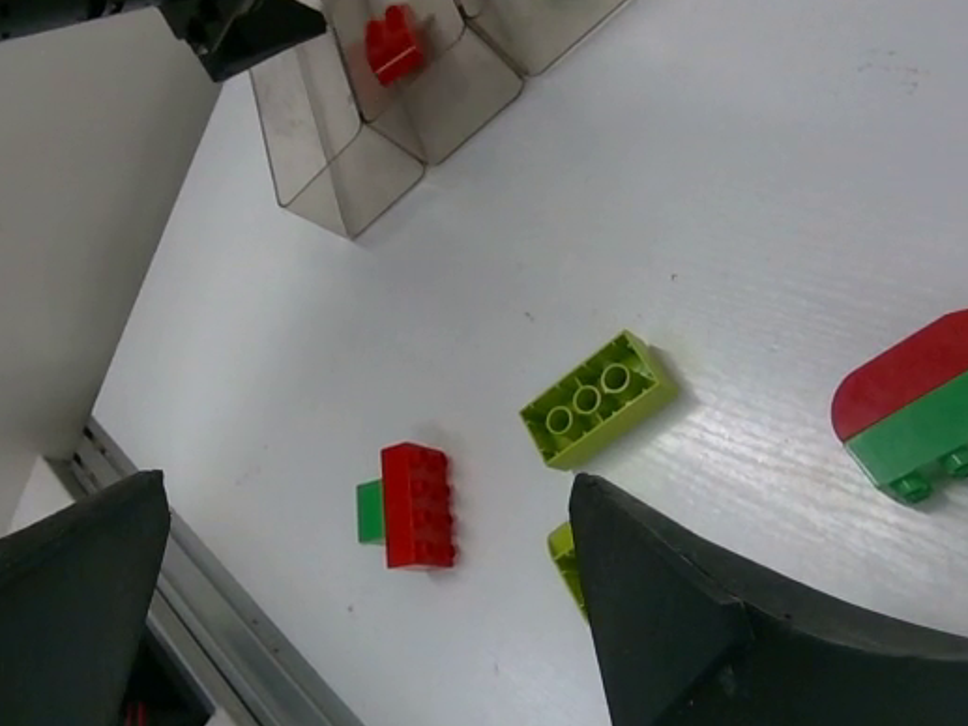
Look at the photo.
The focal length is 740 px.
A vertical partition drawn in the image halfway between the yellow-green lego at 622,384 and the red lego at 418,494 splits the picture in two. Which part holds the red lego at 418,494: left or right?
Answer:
left
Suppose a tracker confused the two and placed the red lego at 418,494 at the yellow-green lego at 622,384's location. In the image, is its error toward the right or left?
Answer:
right
